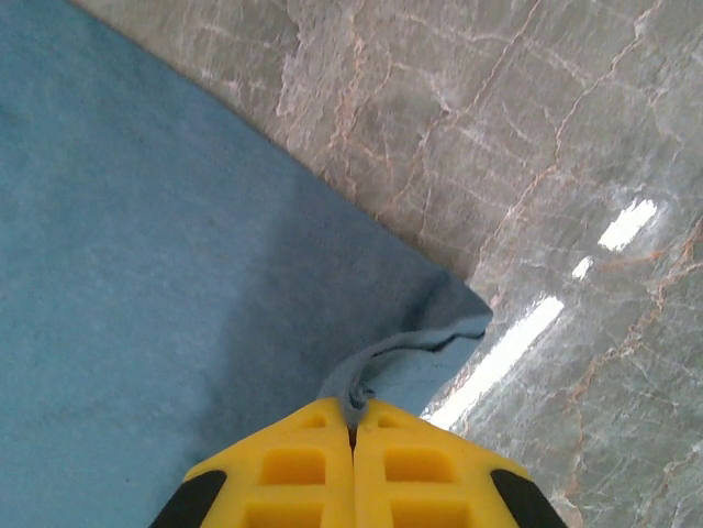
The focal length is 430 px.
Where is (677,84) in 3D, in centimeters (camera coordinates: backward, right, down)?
(-13.6, 10.3, -5.6)

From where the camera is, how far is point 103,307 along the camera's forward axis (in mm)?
182

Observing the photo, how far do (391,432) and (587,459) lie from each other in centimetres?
14.8

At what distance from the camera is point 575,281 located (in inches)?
6.23

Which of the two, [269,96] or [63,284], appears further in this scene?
[63,284]

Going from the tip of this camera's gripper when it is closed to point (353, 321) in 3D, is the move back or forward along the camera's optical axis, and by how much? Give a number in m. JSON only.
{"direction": "forward", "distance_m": 0.076}

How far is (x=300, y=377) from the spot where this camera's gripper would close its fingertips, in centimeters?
9.1

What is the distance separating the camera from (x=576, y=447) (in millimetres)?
178

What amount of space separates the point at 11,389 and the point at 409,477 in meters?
0.209

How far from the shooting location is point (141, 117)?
157mm

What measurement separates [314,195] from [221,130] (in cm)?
4.1

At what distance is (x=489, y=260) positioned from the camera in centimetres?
15.9

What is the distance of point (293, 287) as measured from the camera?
170 millimetres

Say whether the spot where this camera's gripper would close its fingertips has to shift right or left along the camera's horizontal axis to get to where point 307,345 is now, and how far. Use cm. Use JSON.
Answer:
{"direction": "left", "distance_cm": 2.0}

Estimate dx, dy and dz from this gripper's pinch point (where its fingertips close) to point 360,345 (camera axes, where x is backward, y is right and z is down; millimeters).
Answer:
(-78, 2, -1)

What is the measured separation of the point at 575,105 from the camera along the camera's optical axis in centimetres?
14.1

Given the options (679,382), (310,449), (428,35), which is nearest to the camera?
(310,449)

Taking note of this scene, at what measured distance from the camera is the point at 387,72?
0.145m

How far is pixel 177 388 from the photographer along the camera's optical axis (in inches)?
7.46

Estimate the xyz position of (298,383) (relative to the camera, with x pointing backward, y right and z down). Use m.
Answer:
(-0.181, -0.024, 0.052)

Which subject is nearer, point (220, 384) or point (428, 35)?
point (428, 35)

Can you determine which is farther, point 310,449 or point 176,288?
point 176,288

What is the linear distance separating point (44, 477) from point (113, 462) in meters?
0.039

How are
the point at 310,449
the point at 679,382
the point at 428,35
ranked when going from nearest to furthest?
the point at 310,449, the point at 428,35, the point at 679,382

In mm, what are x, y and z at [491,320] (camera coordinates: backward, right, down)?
(-161, 51, 23)

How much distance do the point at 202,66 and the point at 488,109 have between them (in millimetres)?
101

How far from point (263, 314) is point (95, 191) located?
0.082m
